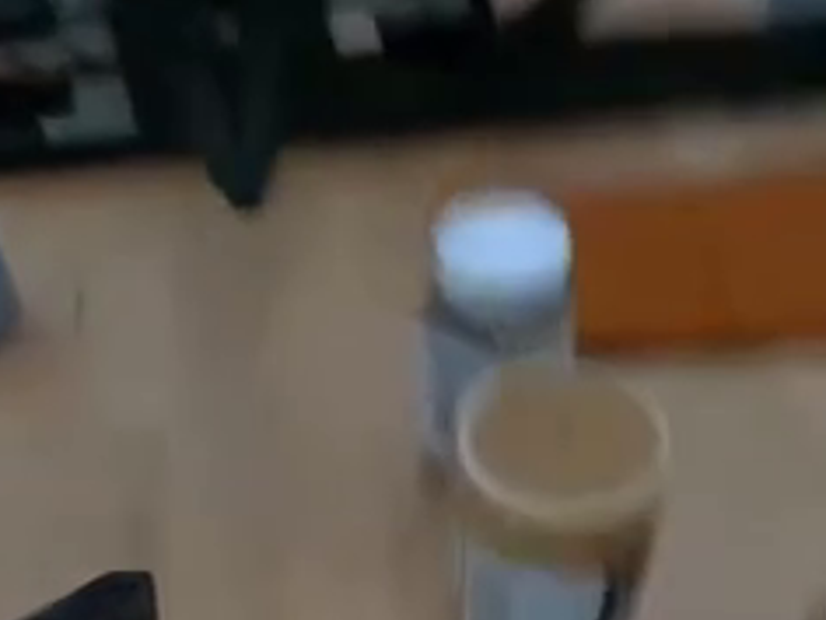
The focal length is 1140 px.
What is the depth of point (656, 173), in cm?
59.1
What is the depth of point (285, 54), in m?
0.375
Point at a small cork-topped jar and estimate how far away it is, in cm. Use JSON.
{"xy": [565, 436], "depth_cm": 31.3}
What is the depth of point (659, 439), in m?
0.305
